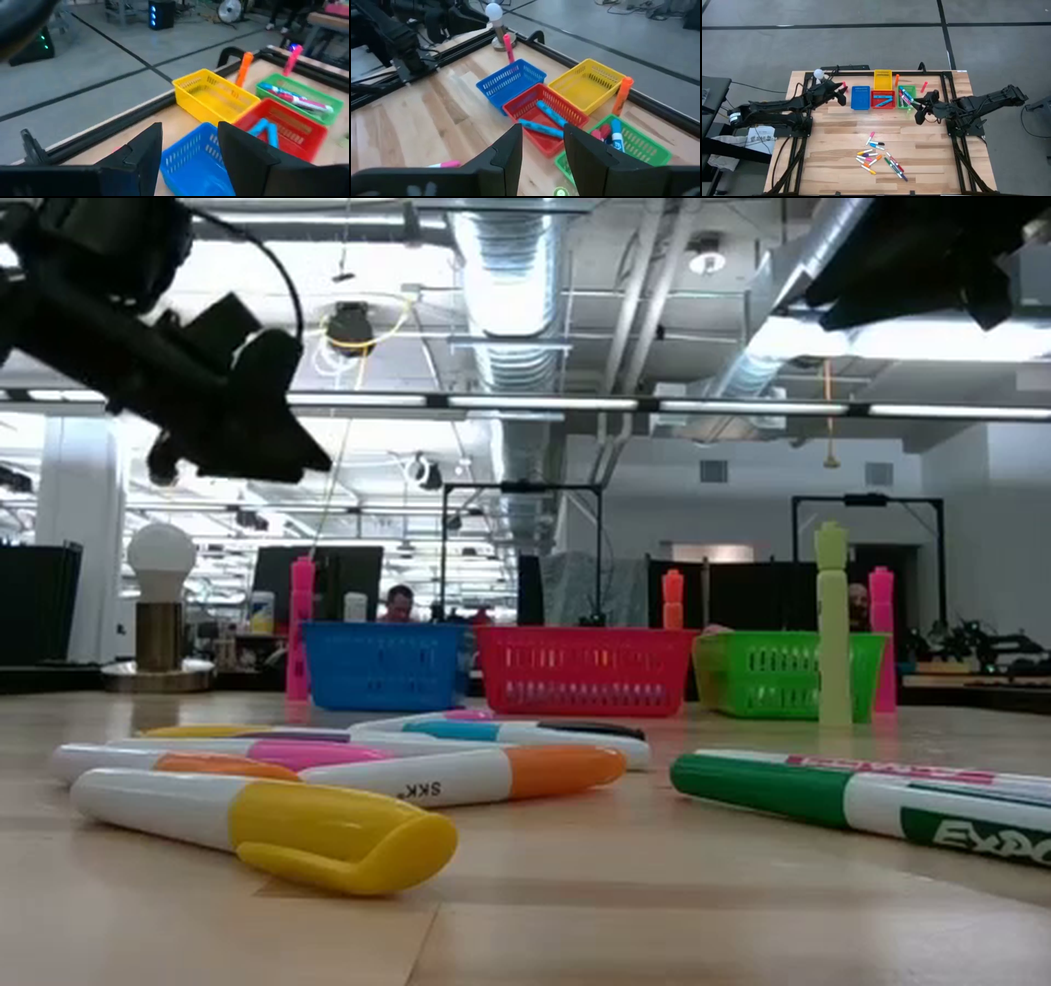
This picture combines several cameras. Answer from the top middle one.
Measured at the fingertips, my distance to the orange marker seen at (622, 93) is 11.0 in.
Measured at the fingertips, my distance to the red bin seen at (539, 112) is 12.9 in.
